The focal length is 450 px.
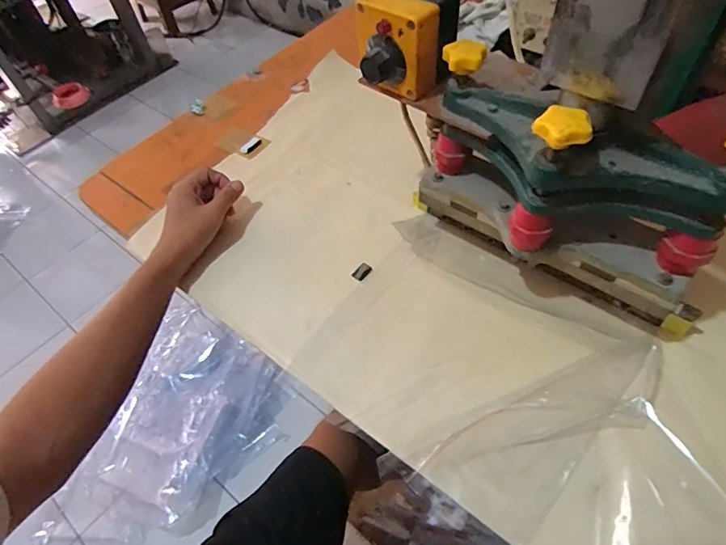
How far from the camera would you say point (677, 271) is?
1.245 ft

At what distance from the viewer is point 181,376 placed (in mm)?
1336

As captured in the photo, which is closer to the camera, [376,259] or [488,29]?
[376,259]

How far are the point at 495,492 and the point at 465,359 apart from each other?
0.115m

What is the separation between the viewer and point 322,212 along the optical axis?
58.9 cm

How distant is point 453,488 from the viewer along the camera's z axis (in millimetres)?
377

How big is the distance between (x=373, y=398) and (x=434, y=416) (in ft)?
0.191

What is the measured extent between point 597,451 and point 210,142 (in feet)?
2.138

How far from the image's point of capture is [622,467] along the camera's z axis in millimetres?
377

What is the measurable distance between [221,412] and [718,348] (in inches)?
43.89

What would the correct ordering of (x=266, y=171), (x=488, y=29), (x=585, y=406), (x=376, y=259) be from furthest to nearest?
1. (x=488, y=29)
2. (x=266, y=171)
3. (x=376, y=259)
4. (x=585, y=406)

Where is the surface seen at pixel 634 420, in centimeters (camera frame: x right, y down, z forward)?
(23.3, 12.8, 39.1)

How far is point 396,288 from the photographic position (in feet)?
1.650

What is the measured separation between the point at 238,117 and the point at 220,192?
249 mm

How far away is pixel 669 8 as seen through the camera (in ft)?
0.858

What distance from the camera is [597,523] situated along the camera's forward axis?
35.8 centimetres

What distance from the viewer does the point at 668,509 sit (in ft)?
1.168

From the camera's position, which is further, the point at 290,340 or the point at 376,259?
the point at 376,259

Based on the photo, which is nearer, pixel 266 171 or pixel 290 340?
pixel 290 340

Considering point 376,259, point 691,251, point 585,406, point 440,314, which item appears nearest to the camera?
point 691,251

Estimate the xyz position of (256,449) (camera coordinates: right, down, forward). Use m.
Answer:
(-0.299, 0.496, 1.275)

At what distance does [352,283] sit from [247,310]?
0.402ft

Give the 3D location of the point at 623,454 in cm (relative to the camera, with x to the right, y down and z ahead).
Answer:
(21.9, 15.3, 38.2)
